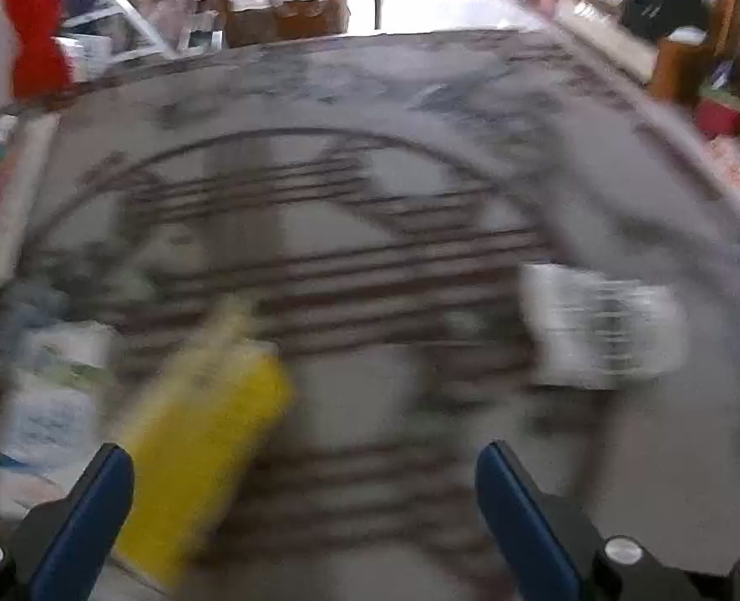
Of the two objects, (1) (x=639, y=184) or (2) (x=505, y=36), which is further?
(2) (x=505, y=36)

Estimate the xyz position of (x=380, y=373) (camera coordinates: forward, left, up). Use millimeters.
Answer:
(277, -6, -39)

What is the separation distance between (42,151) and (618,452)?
55.4 centimetres

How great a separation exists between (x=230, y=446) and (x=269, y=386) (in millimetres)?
34

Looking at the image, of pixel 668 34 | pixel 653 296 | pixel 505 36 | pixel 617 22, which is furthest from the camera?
pixel 617 22

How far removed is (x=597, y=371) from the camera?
26.0cm

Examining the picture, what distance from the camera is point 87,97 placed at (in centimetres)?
52.6

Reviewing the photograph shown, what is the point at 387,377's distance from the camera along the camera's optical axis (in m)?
0.28

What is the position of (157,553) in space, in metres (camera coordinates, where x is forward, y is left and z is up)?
(0.170, 0.080, -0.099)

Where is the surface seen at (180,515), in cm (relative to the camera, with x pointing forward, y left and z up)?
(18.0, 7.3, -8.5)

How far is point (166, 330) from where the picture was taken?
0.29 m

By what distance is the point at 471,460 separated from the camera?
0.24m

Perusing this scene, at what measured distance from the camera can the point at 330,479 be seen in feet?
0.78

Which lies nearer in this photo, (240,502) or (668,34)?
(240,502)

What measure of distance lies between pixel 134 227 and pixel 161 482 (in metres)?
0.24

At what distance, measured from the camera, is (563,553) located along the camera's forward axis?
0.08 m

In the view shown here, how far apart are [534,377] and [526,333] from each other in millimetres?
31

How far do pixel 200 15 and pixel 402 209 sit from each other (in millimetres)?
1462

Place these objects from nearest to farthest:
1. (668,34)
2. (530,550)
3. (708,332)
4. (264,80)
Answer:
1. (530,550)
2. (708,332)
3. (264,80)
4. (668,34)

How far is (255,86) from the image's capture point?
509mm

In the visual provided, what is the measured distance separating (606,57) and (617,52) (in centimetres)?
12.0

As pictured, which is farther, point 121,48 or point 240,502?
point 121,48

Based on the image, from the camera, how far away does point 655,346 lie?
0.24 m
